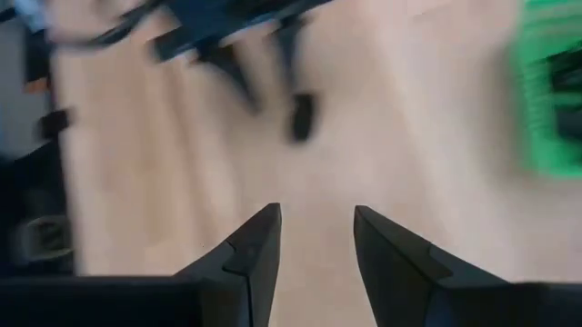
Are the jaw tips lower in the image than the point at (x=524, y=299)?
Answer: No.
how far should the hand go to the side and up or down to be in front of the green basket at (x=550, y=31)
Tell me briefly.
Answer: Just 9.1 in to the right and 3.0 in up.
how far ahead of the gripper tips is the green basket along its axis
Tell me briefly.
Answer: 8.1 in.
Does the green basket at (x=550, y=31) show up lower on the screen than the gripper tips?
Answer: No.
